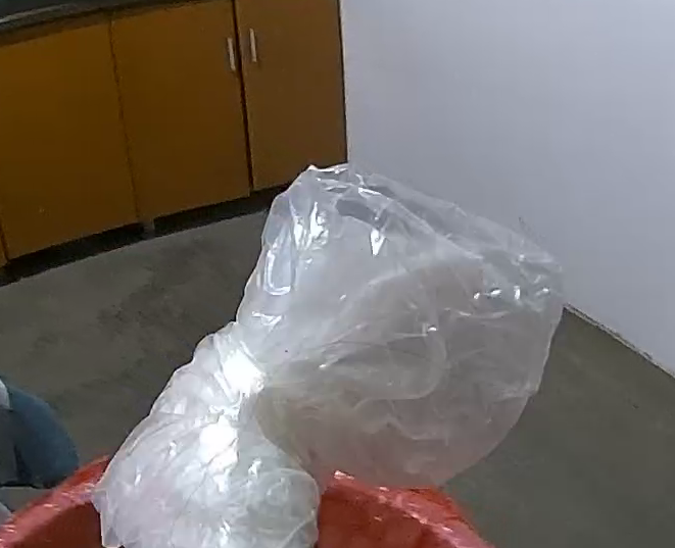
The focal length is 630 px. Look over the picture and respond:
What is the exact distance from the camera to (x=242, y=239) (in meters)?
1.883

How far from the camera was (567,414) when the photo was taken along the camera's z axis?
114.8 cm

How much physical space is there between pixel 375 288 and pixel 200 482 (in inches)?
1.84

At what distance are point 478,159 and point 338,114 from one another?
1.987ft

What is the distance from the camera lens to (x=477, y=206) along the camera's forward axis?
1.714m

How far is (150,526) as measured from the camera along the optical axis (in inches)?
4.03

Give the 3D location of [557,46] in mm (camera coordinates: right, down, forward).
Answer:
(520, -543, 1343)

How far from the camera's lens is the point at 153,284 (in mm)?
1623

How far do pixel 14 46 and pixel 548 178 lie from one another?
54.62 inches

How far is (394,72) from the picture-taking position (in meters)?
1.847

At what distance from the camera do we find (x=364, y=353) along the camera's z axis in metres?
0.113

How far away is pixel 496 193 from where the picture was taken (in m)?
1.645

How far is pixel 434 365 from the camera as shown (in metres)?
0.116

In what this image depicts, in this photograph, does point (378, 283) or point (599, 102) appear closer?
point (378, 283)

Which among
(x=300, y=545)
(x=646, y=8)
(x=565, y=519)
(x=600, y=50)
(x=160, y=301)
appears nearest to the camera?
(x=300, y=545)

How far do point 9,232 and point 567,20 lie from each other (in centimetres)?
154.7

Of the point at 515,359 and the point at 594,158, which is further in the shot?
the point at 594,158

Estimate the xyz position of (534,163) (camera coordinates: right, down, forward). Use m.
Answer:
(0.492, -0.287, 1.508)

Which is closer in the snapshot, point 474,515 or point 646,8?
point 474,515

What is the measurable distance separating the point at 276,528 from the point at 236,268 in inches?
63.78

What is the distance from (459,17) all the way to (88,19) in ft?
3.203

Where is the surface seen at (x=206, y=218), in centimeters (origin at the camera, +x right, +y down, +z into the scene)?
(-42.1, -18.6, 203.7)

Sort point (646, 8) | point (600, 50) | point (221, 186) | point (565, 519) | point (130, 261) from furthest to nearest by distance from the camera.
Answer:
point (221, 186), point (130, 261), point (600, 50), point (646, 8), point (565, 519)
